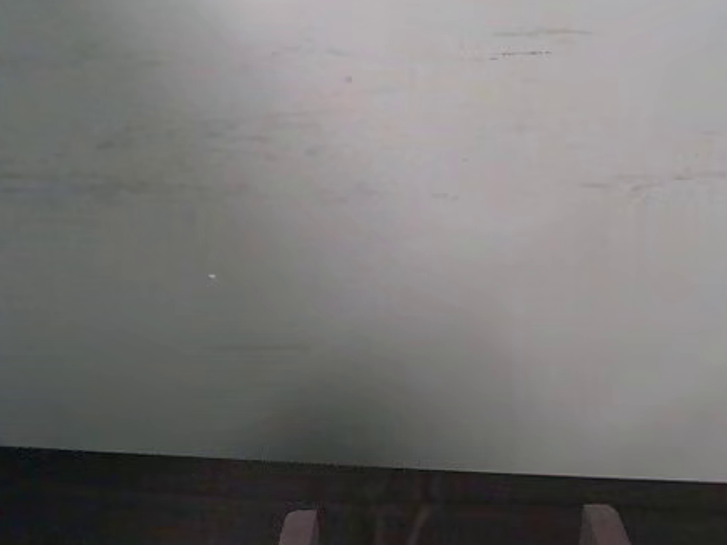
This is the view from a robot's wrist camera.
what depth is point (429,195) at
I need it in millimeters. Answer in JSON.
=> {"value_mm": 677}
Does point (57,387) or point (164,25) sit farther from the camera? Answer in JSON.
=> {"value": "point (57,387)"}
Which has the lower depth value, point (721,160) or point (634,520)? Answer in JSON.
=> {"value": "point (634,520)"}
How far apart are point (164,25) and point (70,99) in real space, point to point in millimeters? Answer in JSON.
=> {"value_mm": 137}
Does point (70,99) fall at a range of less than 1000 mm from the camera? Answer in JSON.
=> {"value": true}
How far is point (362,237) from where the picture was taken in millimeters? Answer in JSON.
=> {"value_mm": 707}
